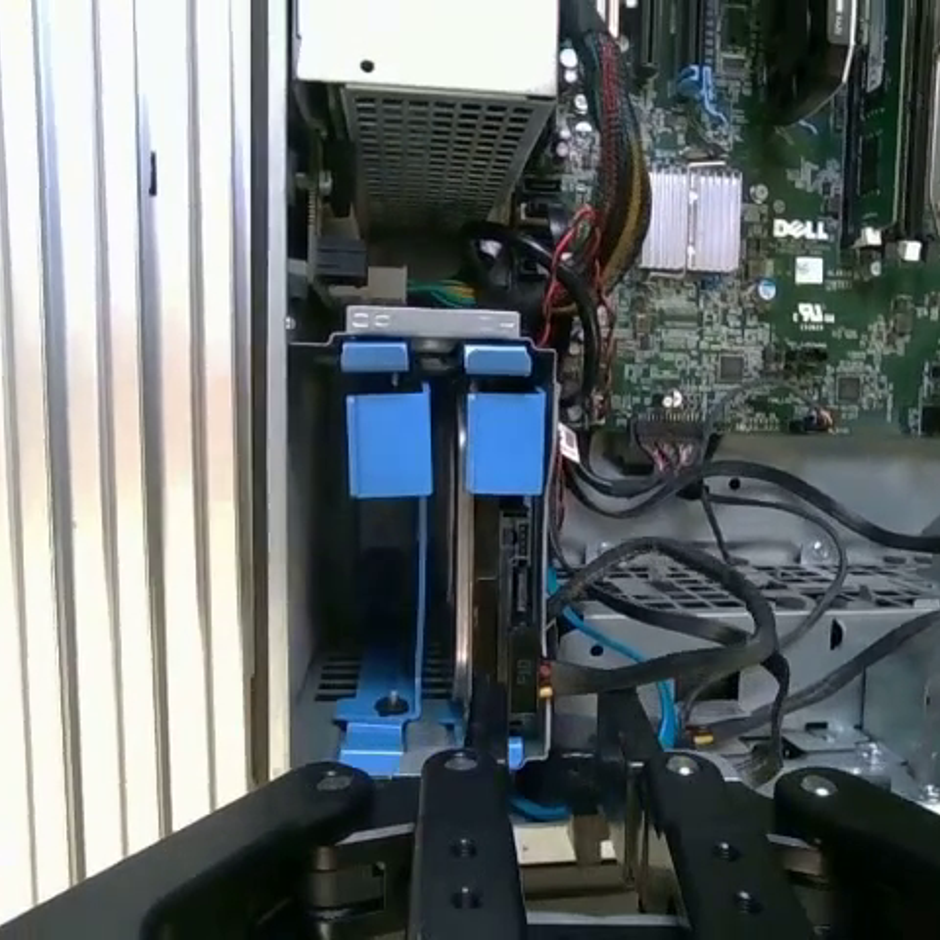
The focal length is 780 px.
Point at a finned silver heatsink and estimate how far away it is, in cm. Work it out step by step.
Location: (696, 200)
Endpoints: (690, 270), (695, 164)
Span in the image = sqrt((695 - 690)^2 + (270 - 164)^2) = 106 px
Physical span: about 4.5 cm
Distance = focal length * physical span / span in the image = 780 * 4.5 / 106 = 33.1 cm
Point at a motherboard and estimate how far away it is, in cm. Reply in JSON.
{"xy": [882, 216], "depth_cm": 32.7}
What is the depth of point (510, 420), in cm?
20.0
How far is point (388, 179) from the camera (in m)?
0.251
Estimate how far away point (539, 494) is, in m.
0.207
